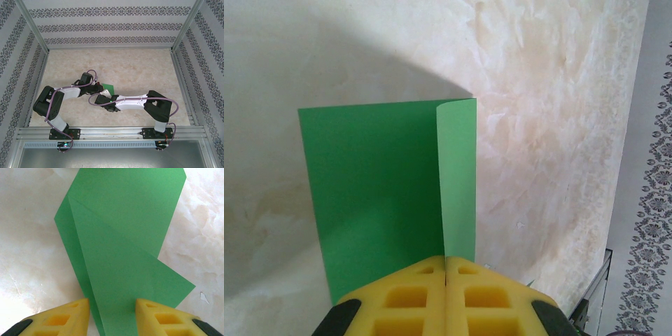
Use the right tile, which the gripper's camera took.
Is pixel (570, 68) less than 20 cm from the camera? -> no
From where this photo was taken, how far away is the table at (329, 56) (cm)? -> around 9.5 cm
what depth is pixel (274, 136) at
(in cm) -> around 8.7 cm
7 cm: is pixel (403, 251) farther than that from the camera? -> yes
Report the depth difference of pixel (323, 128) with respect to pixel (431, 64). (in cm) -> around -3.4 cm
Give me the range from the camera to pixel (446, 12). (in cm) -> around 13.3 cm
